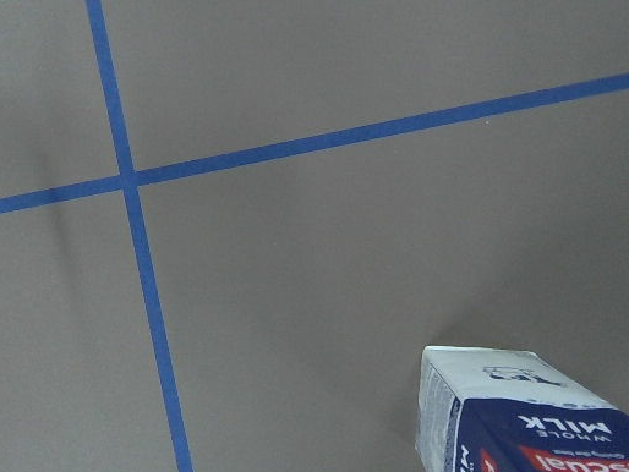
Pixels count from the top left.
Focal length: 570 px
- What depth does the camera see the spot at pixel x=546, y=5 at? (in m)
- 0.375 m
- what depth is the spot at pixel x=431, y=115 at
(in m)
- 0.377 m
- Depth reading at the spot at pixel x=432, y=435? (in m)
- 0.319 m
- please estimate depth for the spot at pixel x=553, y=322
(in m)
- 0.378 m
